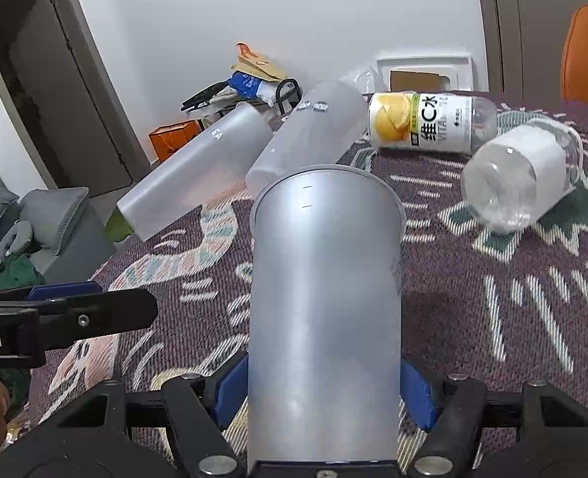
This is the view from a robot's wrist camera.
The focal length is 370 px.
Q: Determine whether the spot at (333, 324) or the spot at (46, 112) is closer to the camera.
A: The spot at (333, 324) is closer.
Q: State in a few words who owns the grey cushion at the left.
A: Can't tell from the photo.
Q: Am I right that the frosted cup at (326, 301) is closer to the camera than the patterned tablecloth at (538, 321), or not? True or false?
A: true
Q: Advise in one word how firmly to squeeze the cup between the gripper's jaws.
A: Gently
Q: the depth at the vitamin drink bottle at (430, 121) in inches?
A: About 12.4 inches from the camera.
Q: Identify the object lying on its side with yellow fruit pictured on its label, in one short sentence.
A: It is a vitamin drink bottle.
